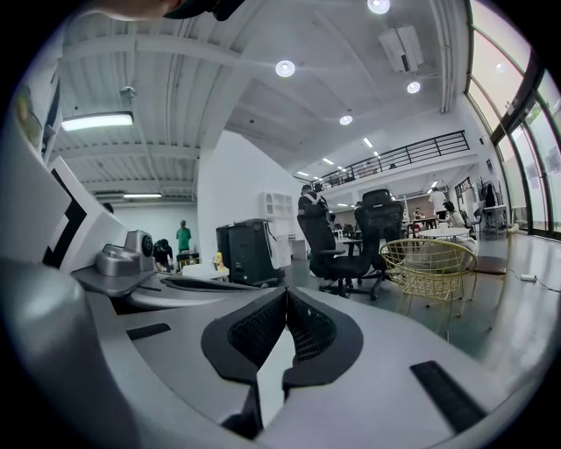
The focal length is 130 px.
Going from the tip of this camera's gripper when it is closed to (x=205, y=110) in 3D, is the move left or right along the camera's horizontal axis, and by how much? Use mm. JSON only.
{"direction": "left", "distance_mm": 1047}

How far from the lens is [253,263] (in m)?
1.653

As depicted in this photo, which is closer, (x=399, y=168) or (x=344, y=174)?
(x=399, y=168)

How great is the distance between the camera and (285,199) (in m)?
3.524

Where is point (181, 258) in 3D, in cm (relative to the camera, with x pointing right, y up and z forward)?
(-191.7, -63.6, 202.9)

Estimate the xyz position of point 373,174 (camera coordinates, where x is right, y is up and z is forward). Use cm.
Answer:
(342.8, 192.7, 443.8)

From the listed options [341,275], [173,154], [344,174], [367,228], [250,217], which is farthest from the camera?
[344,174]

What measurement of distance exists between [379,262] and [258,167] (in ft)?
10.319

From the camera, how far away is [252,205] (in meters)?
2.884

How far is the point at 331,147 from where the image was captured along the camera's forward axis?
5.538 metres

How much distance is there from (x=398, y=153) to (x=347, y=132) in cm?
227.8

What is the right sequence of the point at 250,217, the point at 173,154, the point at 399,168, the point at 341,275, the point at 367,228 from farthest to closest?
1. the point at 399,168
2. the point at 250,217
3. the point at 173,154
4. the point at 367,228
5. the point at 341,275

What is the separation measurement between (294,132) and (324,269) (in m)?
6.264

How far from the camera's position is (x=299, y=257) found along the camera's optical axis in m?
3.648

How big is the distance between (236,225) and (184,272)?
86.1 cm

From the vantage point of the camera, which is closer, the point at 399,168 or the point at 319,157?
the point at 399,168

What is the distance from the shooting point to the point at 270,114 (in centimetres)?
427.1

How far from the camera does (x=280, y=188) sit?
3564 mm

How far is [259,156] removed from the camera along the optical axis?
3239 millimetres

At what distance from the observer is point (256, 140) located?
5443 millimetres

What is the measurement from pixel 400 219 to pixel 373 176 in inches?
168.92

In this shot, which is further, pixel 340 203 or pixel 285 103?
pixel 340 203

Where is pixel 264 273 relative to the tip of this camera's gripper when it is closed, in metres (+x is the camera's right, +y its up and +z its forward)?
(-0.280, -0.617, 1.614)

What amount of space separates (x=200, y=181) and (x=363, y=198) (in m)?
2.162

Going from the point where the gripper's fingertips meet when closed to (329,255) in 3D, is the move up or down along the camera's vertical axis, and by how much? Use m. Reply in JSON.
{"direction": "down", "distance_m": 0.214}

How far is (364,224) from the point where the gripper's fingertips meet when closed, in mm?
1410

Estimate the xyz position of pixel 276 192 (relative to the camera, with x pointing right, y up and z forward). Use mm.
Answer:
(-227, 789, 3303)
